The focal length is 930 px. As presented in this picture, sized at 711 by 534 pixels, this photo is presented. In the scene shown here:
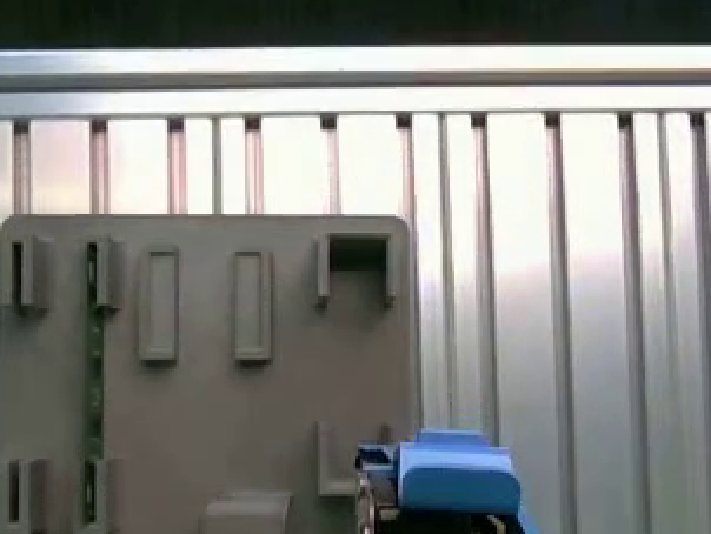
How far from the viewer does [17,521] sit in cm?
43.7

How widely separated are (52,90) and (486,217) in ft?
0.766

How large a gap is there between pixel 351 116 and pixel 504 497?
1.288 feet

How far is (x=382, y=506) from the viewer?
0.124m

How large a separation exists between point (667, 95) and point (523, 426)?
194 mm

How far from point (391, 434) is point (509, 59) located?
0.681ft

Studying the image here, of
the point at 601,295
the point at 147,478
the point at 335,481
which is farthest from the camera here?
the point at 601,295

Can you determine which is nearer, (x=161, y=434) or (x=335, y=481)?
(x=335, y=481)

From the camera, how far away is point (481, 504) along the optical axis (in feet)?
0.398

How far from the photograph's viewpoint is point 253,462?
459mm

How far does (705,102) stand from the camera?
507 mm

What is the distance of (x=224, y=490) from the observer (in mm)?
457

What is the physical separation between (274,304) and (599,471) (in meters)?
0.189

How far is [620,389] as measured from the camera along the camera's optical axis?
48.2cm

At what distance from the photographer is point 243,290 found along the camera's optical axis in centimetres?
46.6

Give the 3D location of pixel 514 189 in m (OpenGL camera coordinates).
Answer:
(0.084, 0.040, -0.497)

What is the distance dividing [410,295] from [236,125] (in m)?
0.126

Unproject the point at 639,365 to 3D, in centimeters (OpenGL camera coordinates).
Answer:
(15.0, -5.2, -48.5)

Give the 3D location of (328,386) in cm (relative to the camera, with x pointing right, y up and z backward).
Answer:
(-1.3, -6.1, -46.6)

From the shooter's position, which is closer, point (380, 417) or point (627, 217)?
point (380, 417)

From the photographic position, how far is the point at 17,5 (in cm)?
133.9

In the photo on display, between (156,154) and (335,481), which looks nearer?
(335,481)

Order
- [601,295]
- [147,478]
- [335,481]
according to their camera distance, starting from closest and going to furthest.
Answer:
1. [335,481]
2. [147,478]
3. [601,295]
